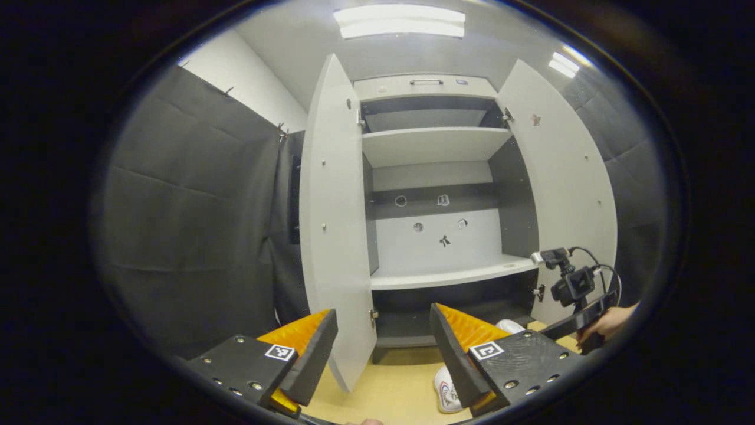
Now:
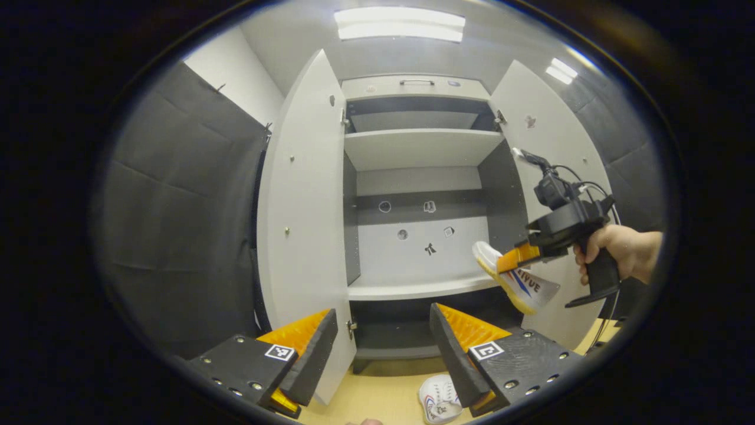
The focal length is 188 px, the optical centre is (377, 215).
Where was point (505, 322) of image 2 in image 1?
[515, 311]
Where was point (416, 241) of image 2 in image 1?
[431, 233]
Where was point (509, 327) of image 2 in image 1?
[518, 318]
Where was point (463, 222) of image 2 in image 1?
[476, 215]
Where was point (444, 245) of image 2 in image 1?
[458, 236]
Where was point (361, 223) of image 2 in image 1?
[378, 217]
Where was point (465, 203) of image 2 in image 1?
[477, 197]
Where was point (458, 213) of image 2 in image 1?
[470, 206]
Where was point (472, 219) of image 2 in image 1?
[484, 211]
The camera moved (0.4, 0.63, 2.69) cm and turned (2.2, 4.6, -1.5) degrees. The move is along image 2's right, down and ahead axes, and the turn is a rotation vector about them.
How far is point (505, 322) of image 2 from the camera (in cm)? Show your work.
Match in image 1: (515, 311)
Lens distortion: too large to triangulate
Estimated depth ≈ 37.0 cm
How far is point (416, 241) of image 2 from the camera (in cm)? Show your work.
Match in image 1: (431, 233)
Lens distortion: small
With the camera's turn undone = (431, 233) rotated by (-2.2, -4.6, 1.5) degrees = (415, 241)
Parallax in x = 415 - 416 = -1 px, too small to triangulate
Estimated depth ≈ 62.1 cm
